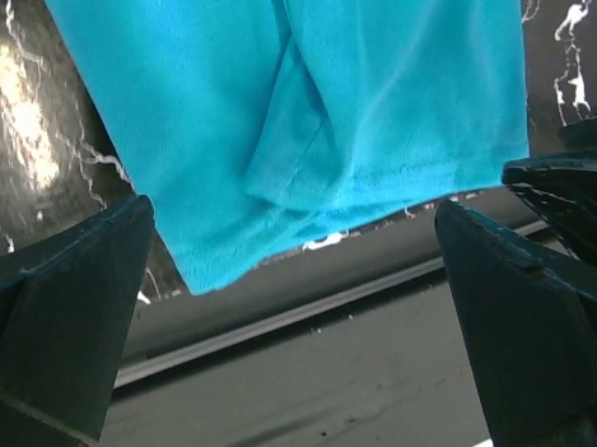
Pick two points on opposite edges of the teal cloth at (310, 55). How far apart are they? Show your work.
Actual span ≈ 18.7 cm
Opposite edges: (79, 67), (520, 45)
Span in pixels = √((520 − 79)² + (67 − 45)²) = 442 px
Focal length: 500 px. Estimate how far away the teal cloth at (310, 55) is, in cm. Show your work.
Depth = focal length × actual span ÷ span in pixels = 500 × 18.7 ÷ 442 = 21.2 cm
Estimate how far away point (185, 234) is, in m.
0.200
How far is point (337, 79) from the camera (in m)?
0.189
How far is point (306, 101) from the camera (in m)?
0.197
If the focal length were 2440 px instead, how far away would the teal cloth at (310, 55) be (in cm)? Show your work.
Depth = focal length × actual span ÷ span in pixels = 2440 × 18.7 ÷ 442 = 103.2 cm
